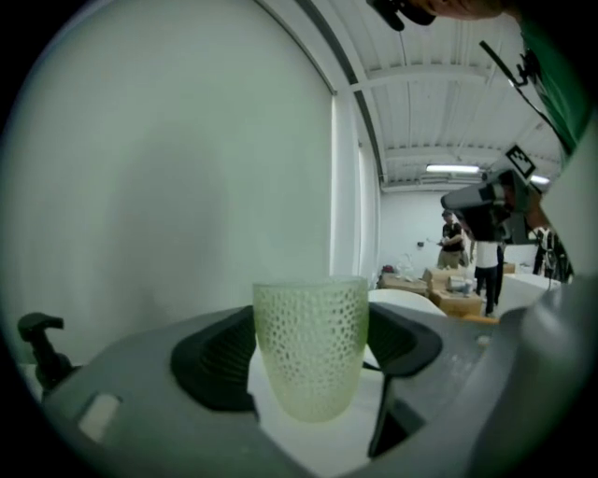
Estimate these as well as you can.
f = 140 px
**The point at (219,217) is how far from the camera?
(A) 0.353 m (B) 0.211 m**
A

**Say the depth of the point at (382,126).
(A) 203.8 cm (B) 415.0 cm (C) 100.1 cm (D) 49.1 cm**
A

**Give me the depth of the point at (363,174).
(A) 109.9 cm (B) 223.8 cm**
B

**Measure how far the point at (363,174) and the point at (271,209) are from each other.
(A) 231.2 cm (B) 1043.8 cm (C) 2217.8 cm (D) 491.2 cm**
A

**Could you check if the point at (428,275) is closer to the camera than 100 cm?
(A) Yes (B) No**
B

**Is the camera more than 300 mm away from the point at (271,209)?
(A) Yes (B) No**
A

